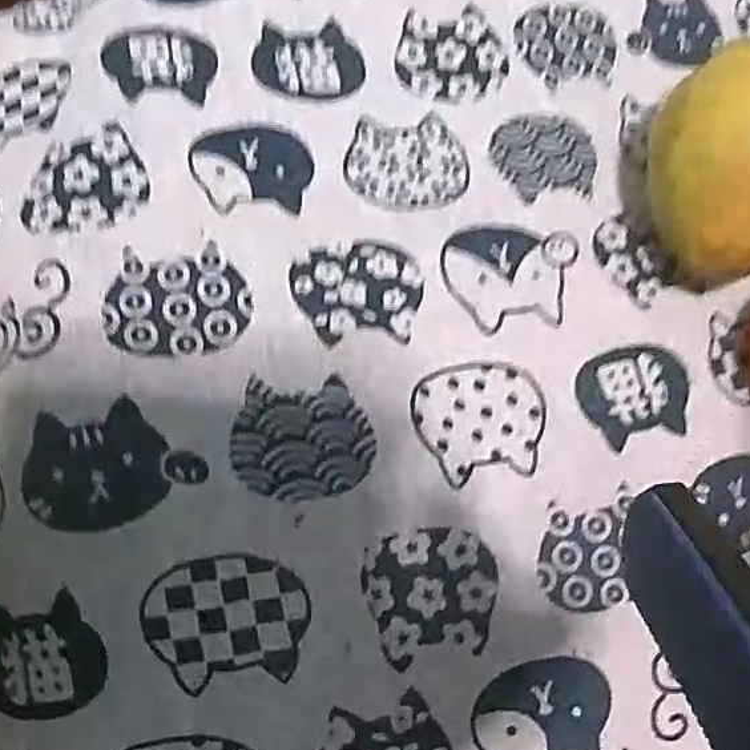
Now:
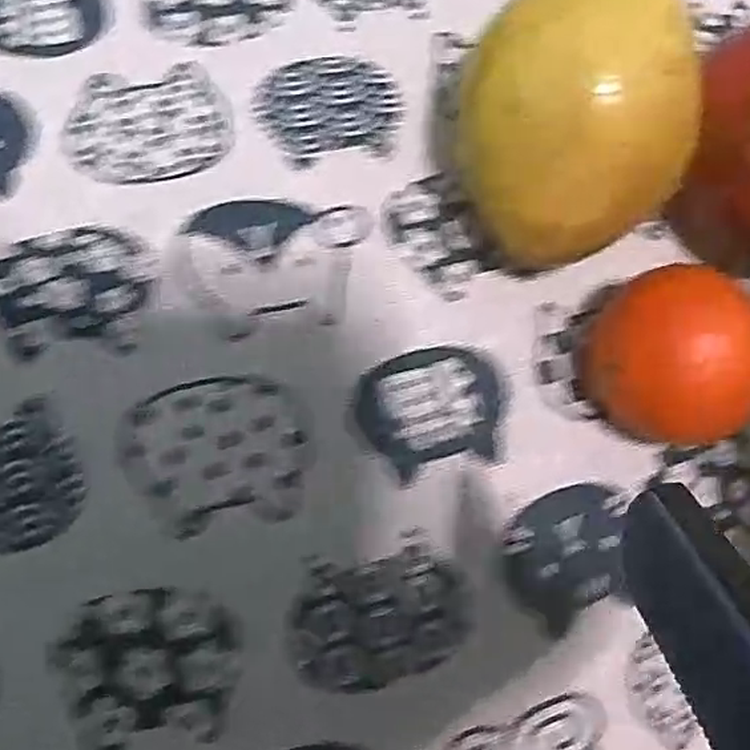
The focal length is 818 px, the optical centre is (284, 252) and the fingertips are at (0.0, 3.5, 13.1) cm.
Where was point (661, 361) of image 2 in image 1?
out of view
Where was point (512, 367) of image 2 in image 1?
[692, 362]
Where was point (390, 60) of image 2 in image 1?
[588, 119]
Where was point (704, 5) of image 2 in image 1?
out of view
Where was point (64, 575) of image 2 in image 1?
[364, 516]
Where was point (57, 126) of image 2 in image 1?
[334, 159]
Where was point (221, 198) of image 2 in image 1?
[469, 223]
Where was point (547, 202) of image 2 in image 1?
[721, 234]
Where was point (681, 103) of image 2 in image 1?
out of view
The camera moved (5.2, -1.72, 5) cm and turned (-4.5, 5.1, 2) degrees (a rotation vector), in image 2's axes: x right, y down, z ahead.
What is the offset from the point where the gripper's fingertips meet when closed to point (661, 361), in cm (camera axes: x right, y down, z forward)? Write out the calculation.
In image 1: out of view, so can't triangulate
Depth by eye ≈ 17.1 cm
Right of the camera ≈ 8.6 cm
Down from the camera ≈ 2.5 cm
From the fingertips = (right, down, depth) - fingertips = (8.6, 2.5, 17.1) - (0.0, 3.5, 13.1) = (8.6, -1.0, 4.0) cm
Would the fingertips close on that exact spot? no
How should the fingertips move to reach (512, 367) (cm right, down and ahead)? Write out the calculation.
In image 1: (692, 362)
Lens distortion: too large to triangulate
Depth by eye ≈ 20.1 cm
Right of the camera ≈ 5.8 cm
Down from the camera ≈ 2.9 cm
From the fingertips = (right, down, depth) - fingertips = (5.8, 2.9, 20.1) - (0.0, 3.5, 13.1) = (5.8, -0.6, 7.0) cm
Would the fingertips close on that exact spot? no
